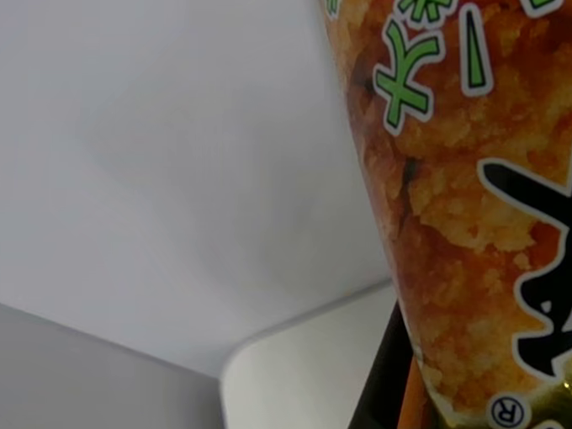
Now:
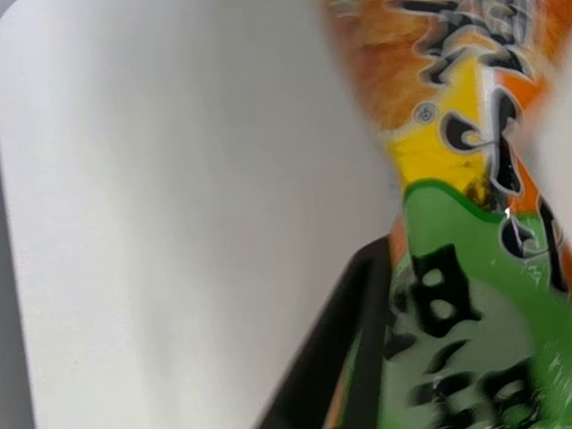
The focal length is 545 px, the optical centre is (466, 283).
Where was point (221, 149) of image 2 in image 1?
[345, 408]
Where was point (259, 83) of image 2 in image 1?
[363, 367]
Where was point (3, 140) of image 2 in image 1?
[226, 422]
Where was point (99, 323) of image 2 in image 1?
out of view
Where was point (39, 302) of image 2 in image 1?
out of view
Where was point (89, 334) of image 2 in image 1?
out of view
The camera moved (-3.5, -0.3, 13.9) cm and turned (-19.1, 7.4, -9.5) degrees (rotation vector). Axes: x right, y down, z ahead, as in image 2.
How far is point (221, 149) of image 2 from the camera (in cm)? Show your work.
Same point in image 1: (345, 408)
Lens distortion: small
With the camera's turn undone = (345, 408) rotated by (19.1, -7.4, 9.5) degrees = (266, 198)
Parallax in y = 198 - 149 = 49 px
Pixels from centre = 198 - 283 = -85 px
Depth = (focal length * move down - pixels from centre * move ahead) / parallax = (545 * (-0.3) - (-85) * 13.9) / 49 = (-163.5 - (-1181.5)) / 49 = 1018 / 49 = 20.8 cm
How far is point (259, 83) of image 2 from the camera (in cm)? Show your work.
Same point in image 1: (363, 367)
Lens distortion: small
With the camera's turn undone = (363, 367) rotated by (19.1, -7.4, 9.5) degrees = (288, 159)
Parallax in y = 159 - 83 = 76 px
Pixels from centre = 159 - 283 = -124 px
Depth = (focal length * move down - pixels from centre * move ahead) / parallax = (545 * (-0.3) - (-124) * 13.9) / 76 = (-163.5 - (-1723.6)) / 76 = 1560.1 / 76 = 20.5 cm
